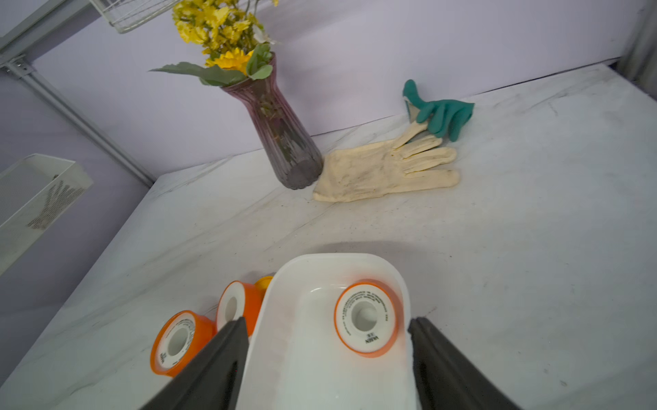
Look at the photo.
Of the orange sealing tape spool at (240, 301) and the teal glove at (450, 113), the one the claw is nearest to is the orange sealing tape spool.
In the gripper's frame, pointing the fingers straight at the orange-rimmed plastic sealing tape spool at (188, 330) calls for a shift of 184 millimetres left and 196 millimetres down.
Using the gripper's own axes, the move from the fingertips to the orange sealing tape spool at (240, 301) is 114 millimetres left, 162 millimetres down and 156 millimetres forward.
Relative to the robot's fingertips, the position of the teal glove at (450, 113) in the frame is higher.
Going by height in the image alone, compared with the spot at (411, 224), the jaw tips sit lower.
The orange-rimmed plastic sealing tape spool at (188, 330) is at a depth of 308 millimetres.
